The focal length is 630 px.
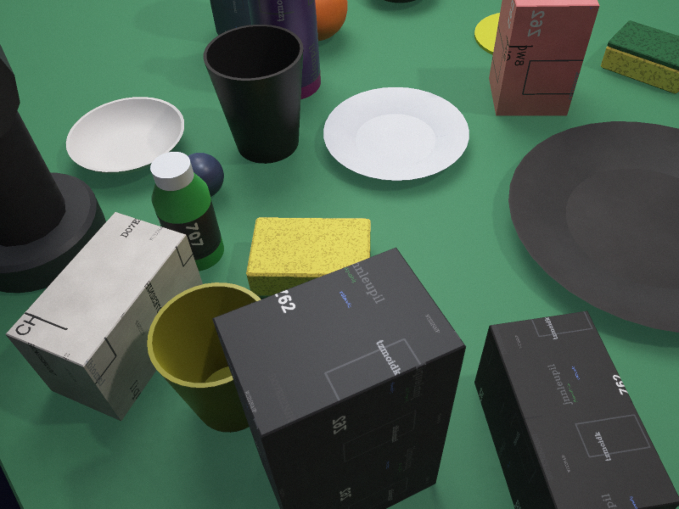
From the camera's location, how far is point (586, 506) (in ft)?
1.073

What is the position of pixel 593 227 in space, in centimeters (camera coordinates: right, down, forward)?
(22.3, -2.3, 54.8)

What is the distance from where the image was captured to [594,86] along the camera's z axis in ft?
2.250

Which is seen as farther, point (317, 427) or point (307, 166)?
point (307, 166)

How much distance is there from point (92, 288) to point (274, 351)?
0.205m

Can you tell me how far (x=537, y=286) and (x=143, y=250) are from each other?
312 millimetres

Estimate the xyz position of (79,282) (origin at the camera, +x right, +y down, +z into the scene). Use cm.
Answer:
(-18.0, 2.0, 43.4)

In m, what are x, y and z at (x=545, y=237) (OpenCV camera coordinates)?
(0.175, -0.015, 0.532)

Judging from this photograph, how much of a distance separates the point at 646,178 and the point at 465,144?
170 millimetres

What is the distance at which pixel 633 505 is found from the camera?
1.071ft

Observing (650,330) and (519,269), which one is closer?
(650,330)

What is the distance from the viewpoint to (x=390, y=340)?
11.21 inches

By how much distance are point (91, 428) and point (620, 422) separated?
1.153 feet

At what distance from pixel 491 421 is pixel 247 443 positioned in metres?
0.170

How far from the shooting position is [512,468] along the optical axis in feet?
1.296

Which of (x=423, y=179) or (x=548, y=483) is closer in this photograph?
(x=548, y=483)

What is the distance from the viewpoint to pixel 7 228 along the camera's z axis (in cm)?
50.2

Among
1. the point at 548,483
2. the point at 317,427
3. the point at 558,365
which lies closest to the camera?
the point at 317,427

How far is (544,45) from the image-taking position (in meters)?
0.593

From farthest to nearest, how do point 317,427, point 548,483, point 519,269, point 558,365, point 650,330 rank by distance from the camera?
point 519,269
point 650,330
point 558,365
point 548,483
point 317,427

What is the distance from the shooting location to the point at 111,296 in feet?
1.395

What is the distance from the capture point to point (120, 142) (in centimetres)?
64.7

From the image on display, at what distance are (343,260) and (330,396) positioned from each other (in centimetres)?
23.3
